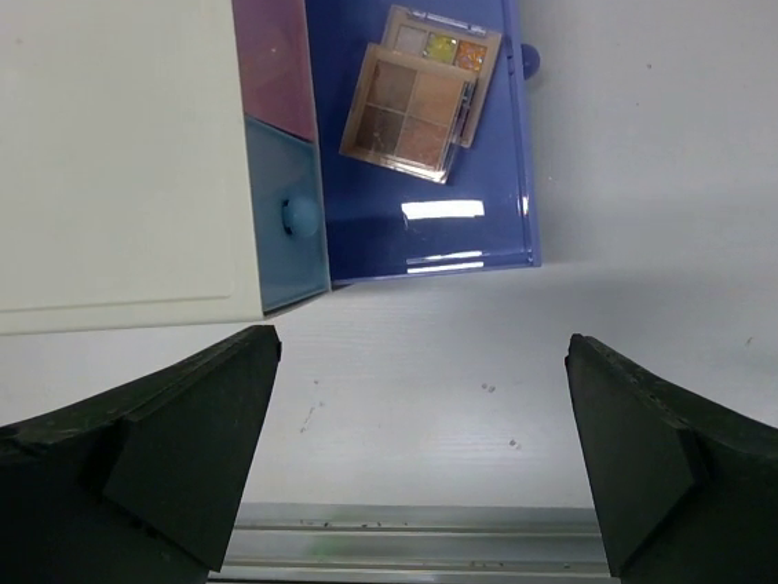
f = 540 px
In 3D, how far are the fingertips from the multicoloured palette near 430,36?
approximately 24.6 cm
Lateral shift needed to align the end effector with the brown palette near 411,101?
left: 1.3 cm
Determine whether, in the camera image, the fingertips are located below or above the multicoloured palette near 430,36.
below
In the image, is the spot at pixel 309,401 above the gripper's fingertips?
no
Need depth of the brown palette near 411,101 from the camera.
approximately 32.0 cm
